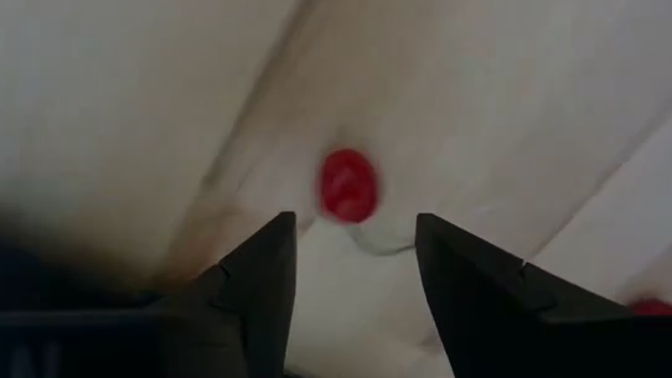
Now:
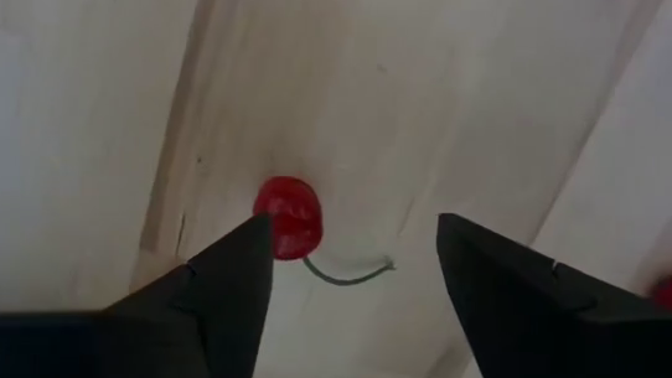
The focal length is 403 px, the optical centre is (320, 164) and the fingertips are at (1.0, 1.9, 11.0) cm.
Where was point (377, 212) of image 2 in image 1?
[424, 197]
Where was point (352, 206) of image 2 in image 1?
[404, 187]
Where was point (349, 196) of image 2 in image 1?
[403, 178]
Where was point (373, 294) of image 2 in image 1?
[399, 268]
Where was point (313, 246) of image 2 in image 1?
[367, 214]
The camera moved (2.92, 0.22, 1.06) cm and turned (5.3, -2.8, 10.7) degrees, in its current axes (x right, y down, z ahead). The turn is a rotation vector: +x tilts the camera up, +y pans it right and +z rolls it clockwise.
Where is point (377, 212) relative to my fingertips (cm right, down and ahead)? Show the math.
Same point in image 1: (424, 197)
Lens distortion: small
With the camera's turn undone = (424, 197) rotated by (-5.3, 2.8, -10.7) degrees = (454, 213)
Shift in x = 454 - 377 = 77 px
Pixels from centre = 454 - 320 = 134 px
Depth = (focal length * move right - pixels from centre * move ahead) / shift = (403 * 2.92 - 134 * 1.06) / 77 = (1176.76 - 142.04) / 77 = 1034.72 / 77 = 13.4 cm
Right of the camera = (x - centre x) * depth / focal length = (377 - 320) * 13.4 / 403 = 1.9 cm
Down from the camera = (y - centre y) * depth / focal length = (212 - 164) * 13.4 / 403 = 1.6 cm
Offset = (right, down, depth) - fingertips = (1.9, 1.6, 13.4) - (1.0, 1.9, 11.0) = (0.9, -0.3, 2.4) cm
Between the fingers? no
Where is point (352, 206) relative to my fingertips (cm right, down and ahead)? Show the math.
Same point in image 1: (404, 187)
Lens distortion: small
With the camera's turn undone = (404, 187) rotated by (-5.3, 2.8, -10.7) degrees = (432, 207)
Shift in x = 432 - 352 = 80 px
Pixels from centre = 432 - 320 = 112 px
Depth = (focal length * move right - pixels from centre * move ahead) / shift = (403 * 2.92 - 112 * 1.06) / 80 = (1176.76 - 118.72) / 80 = 1058.04 / 80 = 13.2 cm
Right of the camera = (x - centre x) * depth / focal length = (352 - 320) * 13.2 / 403 = 1.0 cm
Down from the camera = (y - centre y) * depth / focal length = (206 - 164) * 13.2 / 403 = 1.4 cm
Offset = (right, down, depth) - fingertips = (1.0, 1.4, 13.2) - (1.0, 1.9, 11.0) = (0.0, -0.5, 2.2) cm
Between the fingers? no
